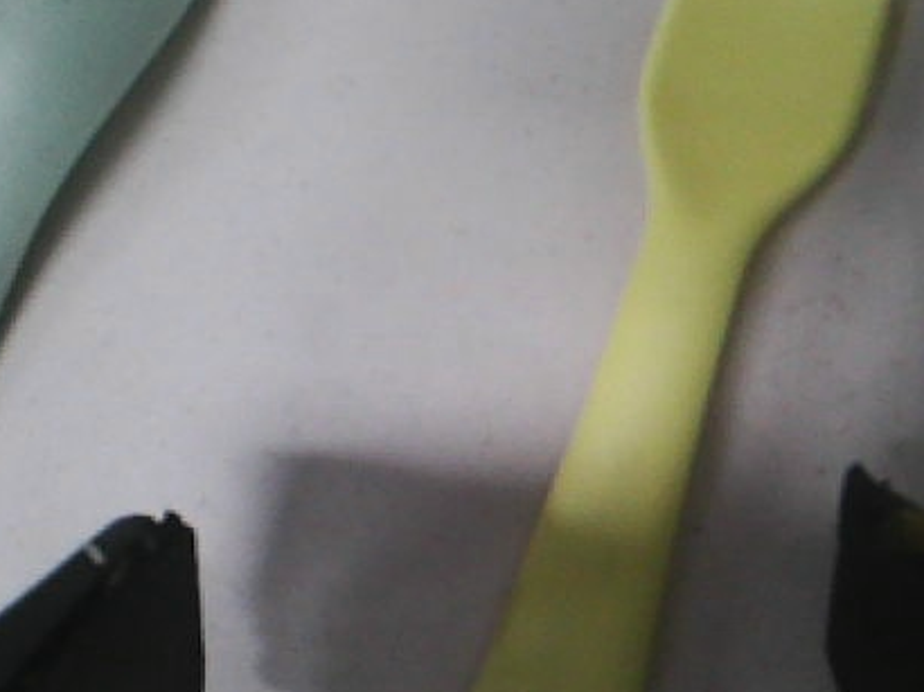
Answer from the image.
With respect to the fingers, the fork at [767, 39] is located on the right.
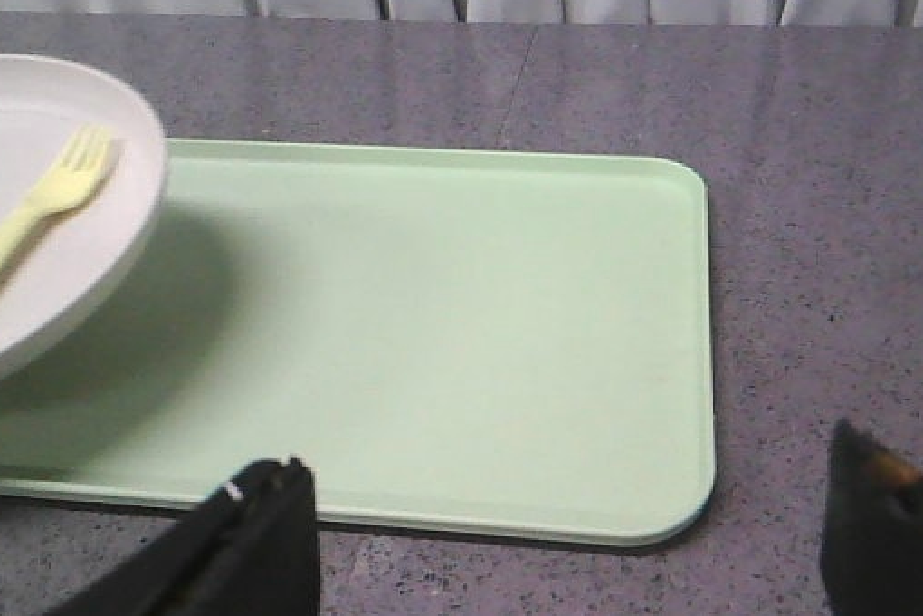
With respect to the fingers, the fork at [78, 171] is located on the left.
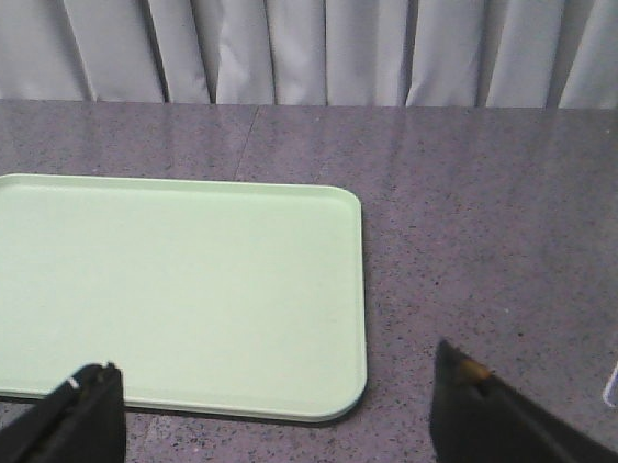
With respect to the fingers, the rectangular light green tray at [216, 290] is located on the left.
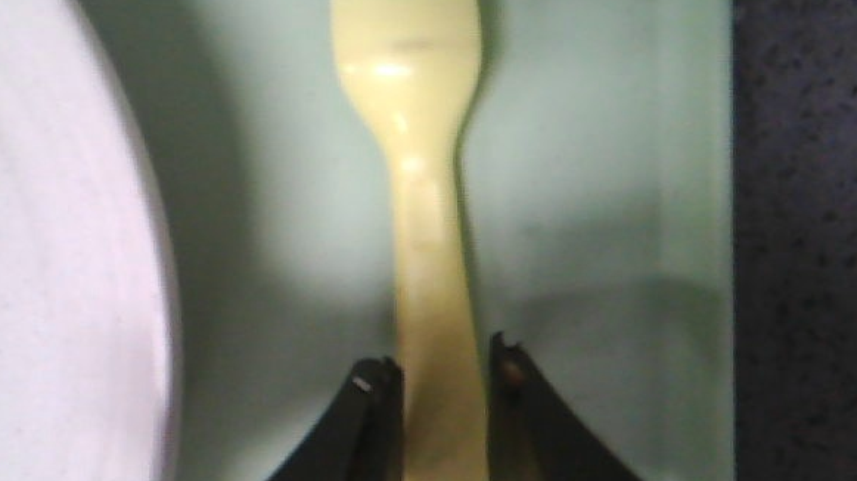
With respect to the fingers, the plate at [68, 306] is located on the left.
